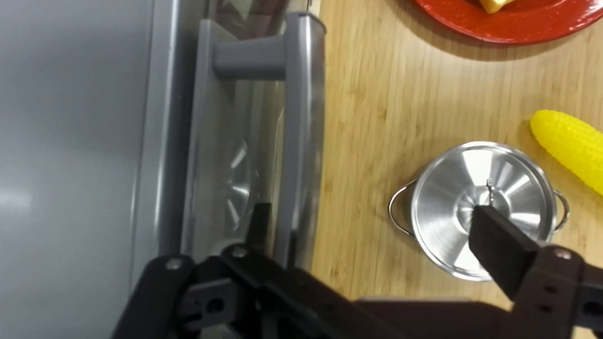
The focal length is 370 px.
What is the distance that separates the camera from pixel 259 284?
95 mm

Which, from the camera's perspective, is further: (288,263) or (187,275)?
(288,263)

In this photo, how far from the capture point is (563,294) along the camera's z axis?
3.46 inches

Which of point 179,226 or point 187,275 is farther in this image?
point 179,226

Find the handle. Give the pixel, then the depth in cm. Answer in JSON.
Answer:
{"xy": [301, 141], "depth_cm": 13.0}

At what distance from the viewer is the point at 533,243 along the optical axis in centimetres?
12.7

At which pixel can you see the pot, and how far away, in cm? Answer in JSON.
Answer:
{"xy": [449, 211], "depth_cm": 31.6}

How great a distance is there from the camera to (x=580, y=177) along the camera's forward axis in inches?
13.72

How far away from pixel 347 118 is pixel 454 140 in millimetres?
114

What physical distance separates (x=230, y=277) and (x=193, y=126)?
0.257ft

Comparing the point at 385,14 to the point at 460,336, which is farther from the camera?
the point at 385,14

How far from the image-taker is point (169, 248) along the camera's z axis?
6.16 inches

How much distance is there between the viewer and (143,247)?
0.150m

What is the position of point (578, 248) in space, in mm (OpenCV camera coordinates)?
(279, 80, 364)

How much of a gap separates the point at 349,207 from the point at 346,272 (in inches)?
2.76

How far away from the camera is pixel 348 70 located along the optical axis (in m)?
0.391

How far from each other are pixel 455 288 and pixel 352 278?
10.6cm

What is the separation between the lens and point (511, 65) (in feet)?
1.223

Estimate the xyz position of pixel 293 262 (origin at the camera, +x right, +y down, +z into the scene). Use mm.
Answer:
(-3, 34, 133)
